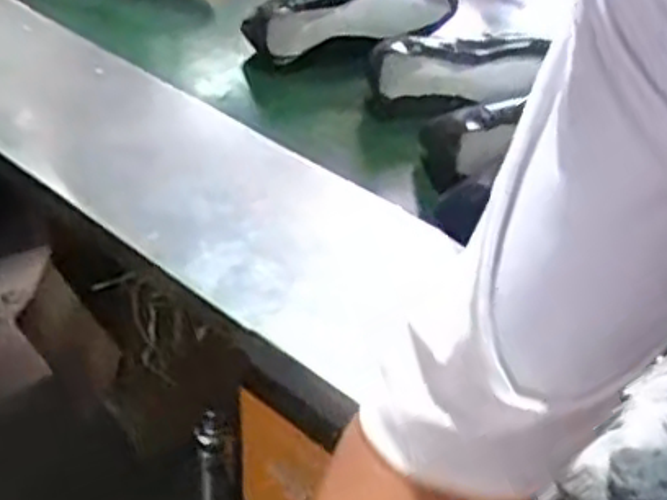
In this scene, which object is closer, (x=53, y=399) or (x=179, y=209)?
(x=179, y=209)

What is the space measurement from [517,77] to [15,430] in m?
0.922

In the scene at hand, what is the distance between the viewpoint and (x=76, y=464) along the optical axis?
4.834ft

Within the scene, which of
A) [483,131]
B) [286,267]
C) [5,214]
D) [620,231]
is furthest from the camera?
[5,214]

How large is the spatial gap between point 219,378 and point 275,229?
0.461m

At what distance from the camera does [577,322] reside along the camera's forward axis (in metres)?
0.308

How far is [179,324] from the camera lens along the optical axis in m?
1.092

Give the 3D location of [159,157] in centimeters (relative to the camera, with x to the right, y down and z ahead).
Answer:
(-20.3, -10.7, 107.7)

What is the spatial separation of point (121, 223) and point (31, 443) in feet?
2.298

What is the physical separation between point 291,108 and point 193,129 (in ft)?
0.410

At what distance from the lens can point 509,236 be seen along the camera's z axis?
0.318m

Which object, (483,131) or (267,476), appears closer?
(483,131)

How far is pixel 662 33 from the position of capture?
28.5cm

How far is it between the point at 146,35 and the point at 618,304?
1461 millimetres

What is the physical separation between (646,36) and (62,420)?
132.6 cm

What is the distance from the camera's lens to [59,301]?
1.605 meters

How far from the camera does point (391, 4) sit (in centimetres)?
125.9

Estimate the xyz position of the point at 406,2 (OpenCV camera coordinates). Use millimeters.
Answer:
(99, -337, 1268)

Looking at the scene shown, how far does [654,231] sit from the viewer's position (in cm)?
30.2

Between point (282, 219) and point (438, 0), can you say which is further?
point (438, 0)

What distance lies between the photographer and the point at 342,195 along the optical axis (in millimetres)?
962

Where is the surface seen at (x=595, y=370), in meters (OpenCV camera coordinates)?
(0.089, 0.041, 0.311)

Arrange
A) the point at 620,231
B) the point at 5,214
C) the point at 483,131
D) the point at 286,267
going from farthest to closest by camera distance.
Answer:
the point at 5,214 > the point at 483,131 > the point at 286,267 > the point at 620,231
